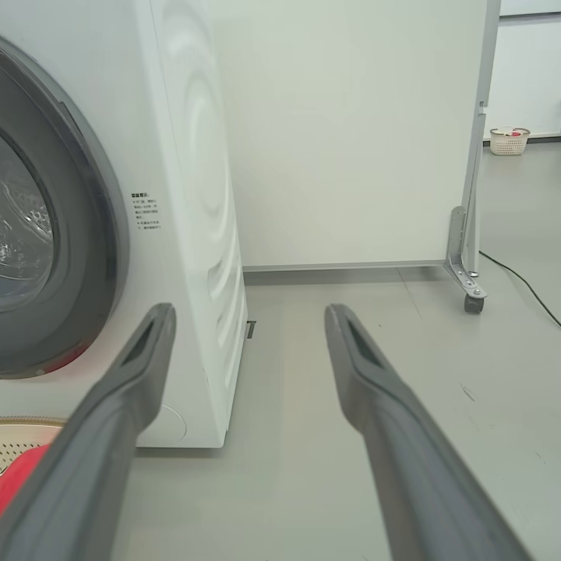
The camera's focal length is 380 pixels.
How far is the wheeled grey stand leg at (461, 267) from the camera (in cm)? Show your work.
Physical size ≈ 23.2 cm
Edge pixels: (451, 220), (472, 312)
Apparent size = sqrt((472 - 451)^2 + (312 - 220)^2) = 94 px
Depth = focal length * physical size / apparent size = 380 * 23.2 / 94 = 93.8 cm
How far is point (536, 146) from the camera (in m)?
2.337
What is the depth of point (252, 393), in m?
0.746
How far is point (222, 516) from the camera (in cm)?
53.2
